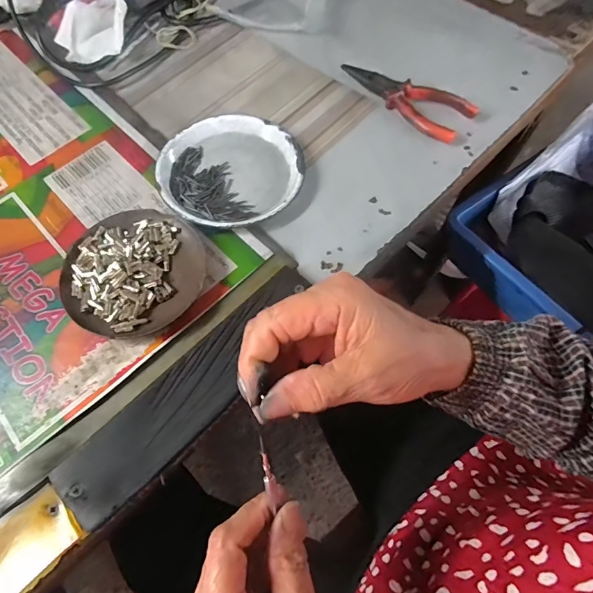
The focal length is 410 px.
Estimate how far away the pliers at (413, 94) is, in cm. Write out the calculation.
Opposite edges: (344, 64), (467, 118)
Real size parallel to the image plane ≈ 13.8 cm
Apparent size = √((467 - 344)² + (118 - 64)²) = 134 px
Depth = focal length × real size / apparent size = 410 × 13.8 / 134 = 42.2 cm
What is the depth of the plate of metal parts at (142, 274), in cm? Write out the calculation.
Opposite edges: (59, 274), (207, 274)
Real size parallel to the image plane ≈ 12.1 cm
Apparent size = 207 - 59 = 148 px
Depth = focal length × real size / apparent size = 410 × 12.1 / 148 = 33.5 cm
